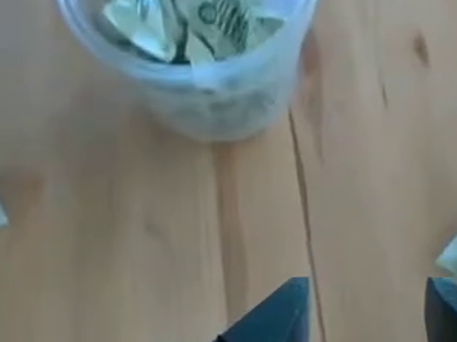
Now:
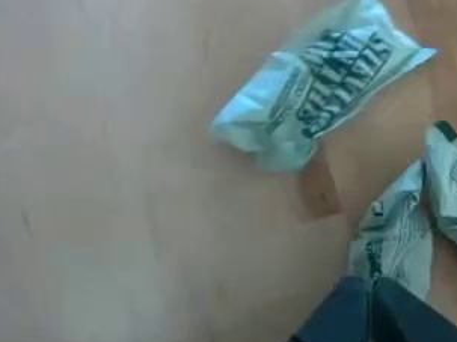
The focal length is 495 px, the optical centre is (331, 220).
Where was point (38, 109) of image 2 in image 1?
[359, 245]
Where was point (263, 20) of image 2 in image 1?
[455, 207]
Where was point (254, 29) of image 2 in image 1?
[451, 211]
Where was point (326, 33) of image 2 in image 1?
out of view
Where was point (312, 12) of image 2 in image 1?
out of view
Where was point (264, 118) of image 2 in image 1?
out of view
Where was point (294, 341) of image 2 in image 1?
on the gripper
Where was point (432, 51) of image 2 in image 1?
out of view
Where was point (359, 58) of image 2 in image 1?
out of view
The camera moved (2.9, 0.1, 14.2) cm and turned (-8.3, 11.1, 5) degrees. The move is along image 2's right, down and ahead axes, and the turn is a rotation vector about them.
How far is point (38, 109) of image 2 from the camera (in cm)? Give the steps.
Same point in image 1: (359, 245)
Lens distortion: small
Without the rotation = (359, 245) rotated by (8.3, -11.1, -5) degrees = (261, 175)
Disparity in x = 261 − 38 = 223 px
Pixels from centre = 261 − 331 = -70 px
Depth = (focal length × move right − pixels from centre × move ahead) ÷ disparity = (495 × 2.9 − (-70) × 14.2) ÷ 223 = (1435.5 − (-994)) ÷ 223 = 2429.5 ÷ 223 = 10.9 cm
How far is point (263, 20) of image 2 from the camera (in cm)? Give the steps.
Same point in image 1: (455, 207)
Lens distortion: small
Without the rotation = (455, 207) rotated by (8.3, -11.1, -5) degrees = (353, 129)
Disparity in y = 129 − 20 = 109 px
Pixels from centre = 129 − 220 = -91 px
Depth = (focal length × move down − pixels from centre × move ahead) ÷ disparity = (495 × 0.1 − (-91) × 14.2) ÷ 109 = (49.5 − (-1292.2)) ÷ 109 = 1341.7 ÷ 109 = 12.3 cm
